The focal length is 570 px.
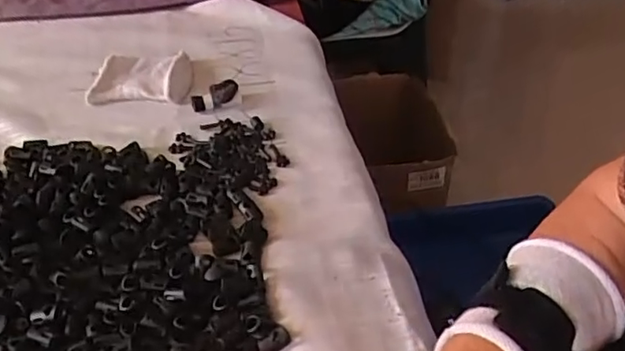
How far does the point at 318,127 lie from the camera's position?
1.660ft

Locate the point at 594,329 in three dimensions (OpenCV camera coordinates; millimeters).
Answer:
(148, 81, 302)

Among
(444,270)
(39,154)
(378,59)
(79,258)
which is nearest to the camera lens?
(79,258)

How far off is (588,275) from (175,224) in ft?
0.912

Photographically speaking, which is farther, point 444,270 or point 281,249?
point 444,270

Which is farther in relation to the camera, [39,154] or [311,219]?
[39,154]

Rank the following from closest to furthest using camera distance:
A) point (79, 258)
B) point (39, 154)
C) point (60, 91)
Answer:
point (79, 258) < point (39, 154) < point (60, 91)

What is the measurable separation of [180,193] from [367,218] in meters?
0.150

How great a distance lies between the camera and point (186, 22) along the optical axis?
627 mm

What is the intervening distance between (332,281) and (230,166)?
140 mm

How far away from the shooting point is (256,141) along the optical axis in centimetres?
50.0

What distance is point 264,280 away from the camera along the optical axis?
395mm

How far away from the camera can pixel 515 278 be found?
1.014 feet

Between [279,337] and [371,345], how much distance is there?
60 mm

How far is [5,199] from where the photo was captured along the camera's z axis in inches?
16.91

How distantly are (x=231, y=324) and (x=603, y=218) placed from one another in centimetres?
23.4

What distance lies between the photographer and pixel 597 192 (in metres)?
0.333

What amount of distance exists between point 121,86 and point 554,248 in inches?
16.46

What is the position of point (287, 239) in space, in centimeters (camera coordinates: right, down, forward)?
(-1.8, 4.7, 42.0)

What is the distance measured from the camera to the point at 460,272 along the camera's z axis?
0.728 meters

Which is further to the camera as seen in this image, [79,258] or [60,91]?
[60,91]

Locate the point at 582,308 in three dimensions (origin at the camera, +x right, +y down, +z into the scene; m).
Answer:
(0.141, 0.070, 0.300)

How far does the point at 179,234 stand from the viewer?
0.421m
